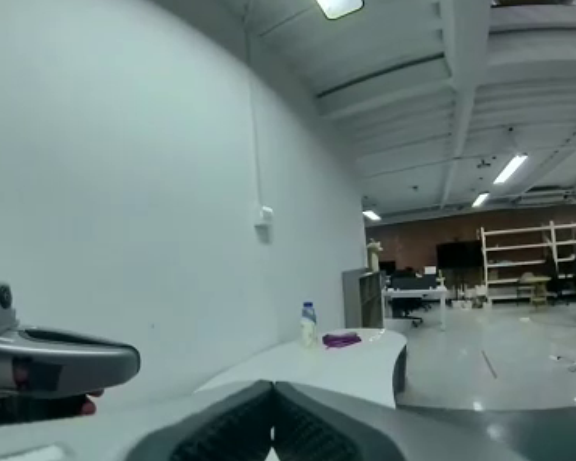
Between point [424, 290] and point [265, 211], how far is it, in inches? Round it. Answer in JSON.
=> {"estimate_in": 165}
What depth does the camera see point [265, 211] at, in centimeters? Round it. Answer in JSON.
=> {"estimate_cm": 103}
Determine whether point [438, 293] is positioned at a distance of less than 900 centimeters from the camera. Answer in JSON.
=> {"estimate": true}
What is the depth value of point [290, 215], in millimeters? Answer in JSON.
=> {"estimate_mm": 1304}
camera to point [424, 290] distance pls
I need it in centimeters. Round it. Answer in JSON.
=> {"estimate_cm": 403}
